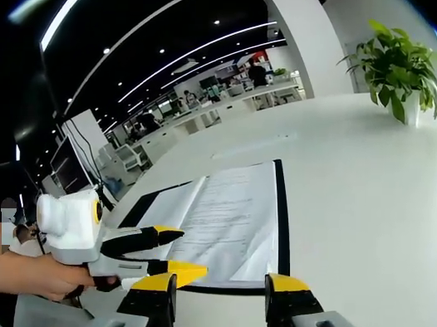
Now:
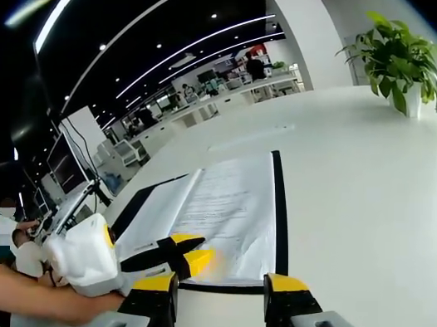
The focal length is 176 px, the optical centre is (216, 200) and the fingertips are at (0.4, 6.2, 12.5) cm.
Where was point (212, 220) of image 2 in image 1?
[216, 224]
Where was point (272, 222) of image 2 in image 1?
[275, 227]
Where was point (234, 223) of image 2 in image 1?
[238, 229]
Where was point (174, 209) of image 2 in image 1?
[180, 215]
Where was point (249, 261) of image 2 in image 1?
[253, 264]
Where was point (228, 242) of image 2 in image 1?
[232, 246]
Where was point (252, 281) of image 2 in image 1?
[255, 283]
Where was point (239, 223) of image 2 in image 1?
[243, 229]
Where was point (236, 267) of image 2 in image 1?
[239, 270]
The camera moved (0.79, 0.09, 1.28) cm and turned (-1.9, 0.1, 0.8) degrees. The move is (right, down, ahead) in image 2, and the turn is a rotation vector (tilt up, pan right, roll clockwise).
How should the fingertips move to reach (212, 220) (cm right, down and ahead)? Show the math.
In image 1: (216, 224)
Lens distortion: small
Without the rotation = (216, 224) rotated by (1.9, -0.1, -0.8) degrees = (216, 218)
Disparity in x = 216 - 212 = 4 px, too small to triangulate
Depth by eye ≈ 28.5 cm
Right of the camera = (x - centre x) * depth / focal length = (212 - 216) * 28.5 / 176 = -0.6 cm
Down from the camera = (y - centre y) * depth / focal length = (220 - 200) * 28.5 / 176 = 3.2 cm
From the fingertips = (right, down, depth) - fingertips = (-0.6, 3.2, 28.5) - (0.4, 6.2, 12.5) = (-1.0, -3.0, 16.0) cm
If I closed now, would that point be between the fingertips? no
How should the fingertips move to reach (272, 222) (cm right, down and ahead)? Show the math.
In image 1: (275, 227)
Lens distortion: small
Without the rotation = (275, 227) rotated by (1.9, -0.1, -0.8) degrees = (275, 220)
Disparity in x = 275 - 272 = 3 px, too small to triangulate
Depth by eye ≈ 22.9 cm
Right of the camera ≈ 7.7 cm
Down from the camera ≈ 3.0 cm
From the fingertips = (right, down, depth) - fingertips = (7.7, 3.0, 22.9) - (0.4, 6.2, 12.5) = (7.3, -3.2, 10.4) cm
If I closed now, would that point be between the fingertips? no
